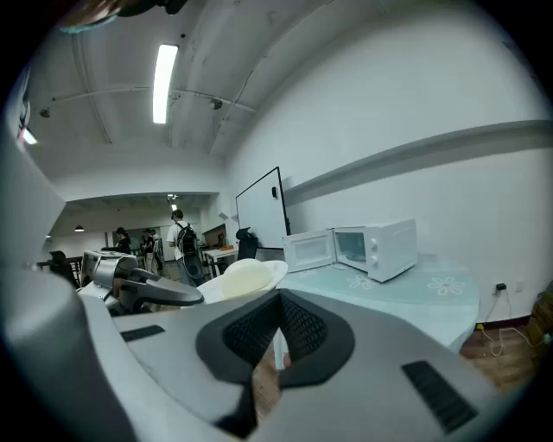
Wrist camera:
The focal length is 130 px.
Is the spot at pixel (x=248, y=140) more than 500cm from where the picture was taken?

no

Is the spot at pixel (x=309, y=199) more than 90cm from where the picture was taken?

yes

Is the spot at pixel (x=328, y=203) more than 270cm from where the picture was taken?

no

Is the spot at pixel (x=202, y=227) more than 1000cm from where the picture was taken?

no

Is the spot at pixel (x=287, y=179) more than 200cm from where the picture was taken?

no

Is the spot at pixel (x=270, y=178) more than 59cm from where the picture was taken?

yes

